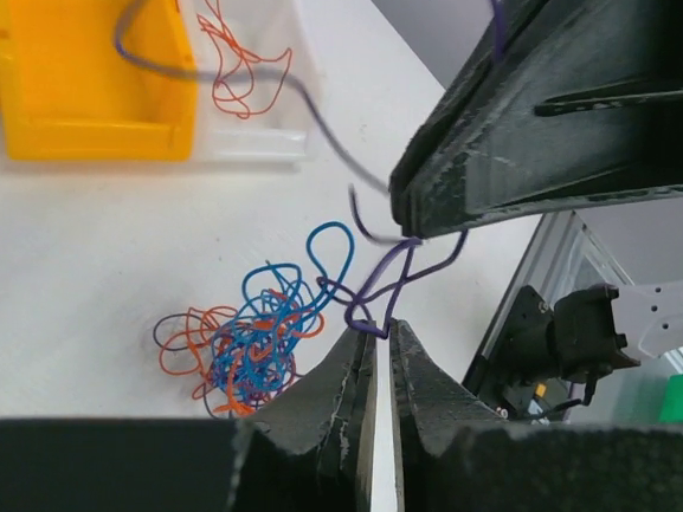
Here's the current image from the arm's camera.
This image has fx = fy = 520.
To line the gripper up with the yellow bin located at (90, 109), it needs to move 0.228 m to the left.
Seen from the camera, the yellow bin lies at a depth of 0.399 m.
